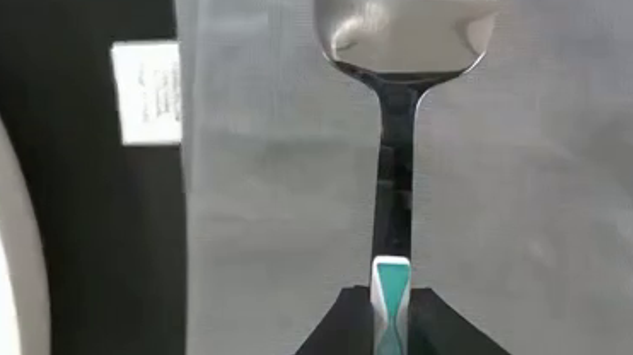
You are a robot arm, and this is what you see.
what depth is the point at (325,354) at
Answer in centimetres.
8 centimetres.
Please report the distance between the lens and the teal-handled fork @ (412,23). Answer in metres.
0.09 metres.
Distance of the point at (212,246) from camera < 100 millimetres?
No.
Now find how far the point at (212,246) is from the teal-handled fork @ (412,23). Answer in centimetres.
8 centimetres.
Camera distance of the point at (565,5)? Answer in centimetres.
12 centimetres.
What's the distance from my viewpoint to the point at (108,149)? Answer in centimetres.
16 centimetres.
